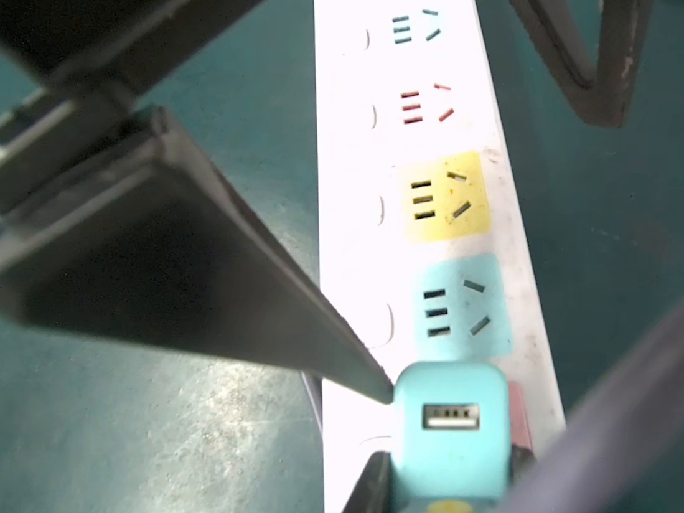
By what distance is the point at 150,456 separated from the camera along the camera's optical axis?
0.635 feet

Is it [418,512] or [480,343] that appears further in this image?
[480,343]

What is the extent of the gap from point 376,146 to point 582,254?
0.319 feet

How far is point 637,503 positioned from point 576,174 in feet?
0.410

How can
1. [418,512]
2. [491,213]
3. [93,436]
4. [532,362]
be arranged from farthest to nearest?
1. [93,436]
2. [491,213]
3. [532,362]
4. [418,512]

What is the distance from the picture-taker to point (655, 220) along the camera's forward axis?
15.6 centimetres

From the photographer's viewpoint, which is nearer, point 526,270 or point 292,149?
point 526,270

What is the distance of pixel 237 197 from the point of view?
0.068m

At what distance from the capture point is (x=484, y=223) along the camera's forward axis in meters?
0.146

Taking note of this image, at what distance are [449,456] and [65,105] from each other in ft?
0.266

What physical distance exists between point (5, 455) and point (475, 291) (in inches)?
8.04

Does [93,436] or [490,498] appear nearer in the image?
[490,498]

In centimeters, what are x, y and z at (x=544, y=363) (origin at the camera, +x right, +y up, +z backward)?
(6.5, -3.2, -12.4)

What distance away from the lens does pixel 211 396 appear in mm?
194

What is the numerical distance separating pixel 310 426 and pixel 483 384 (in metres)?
0.105

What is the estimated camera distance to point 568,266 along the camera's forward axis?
161 mm

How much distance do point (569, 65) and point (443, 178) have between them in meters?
0.065

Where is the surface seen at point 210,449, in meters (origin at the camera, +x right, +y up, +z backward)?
(-0.048, -0.071, -0.186)

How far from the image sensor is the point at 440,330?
0.139 meters

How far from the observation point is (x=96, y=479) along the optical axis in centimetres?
19.8

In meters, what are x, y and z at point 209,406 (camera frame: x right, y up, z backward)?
(-0.051, -0.057, -0.193)

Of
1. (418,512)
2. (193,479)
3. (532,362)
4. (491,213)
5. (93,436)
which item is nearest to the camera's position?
(418,512)

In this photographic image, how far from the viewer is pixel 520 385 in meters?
0.124
